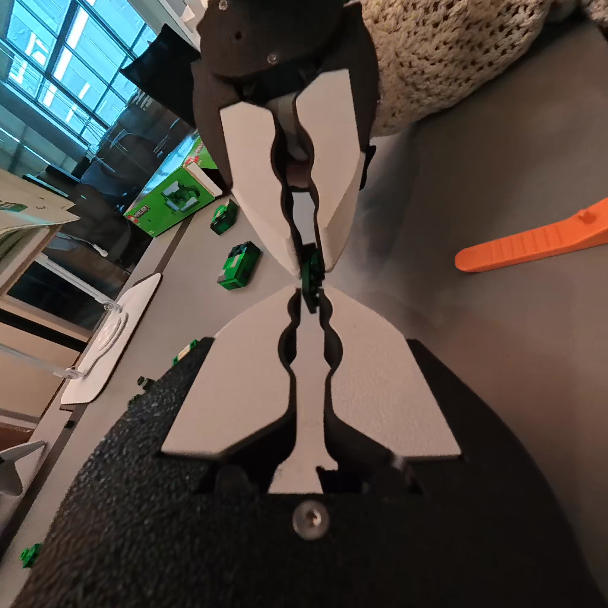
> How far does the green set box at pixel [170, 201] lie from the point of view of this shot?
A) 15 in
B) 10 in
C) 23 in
C
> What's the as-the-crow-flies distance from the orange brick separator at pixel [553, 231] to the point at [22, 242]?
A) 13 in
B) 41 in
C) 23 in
C
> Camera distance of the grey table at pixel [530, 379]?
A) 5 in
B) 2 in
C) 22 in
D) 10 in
A
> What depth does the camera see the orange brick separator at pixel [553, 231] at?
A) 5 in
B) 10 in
A
